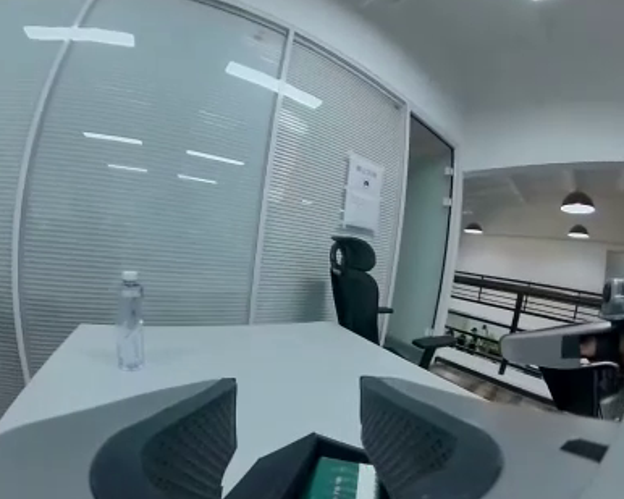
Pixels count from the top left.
Operator: Is pixel 435,314 more in the foreground than the bottle at 128,323? Reply YES or NO.
Robot: NO
Operator: What depth does the camera see pixel 186,105 at? I need it in meters. Reply in plain English.
Robot: Approximately 0.95 metres.
Operator: camera to pixel 463,118 distance pls
I need it in meters. Reply in plain English.
Robot: Somewhere near 2.39 metres.
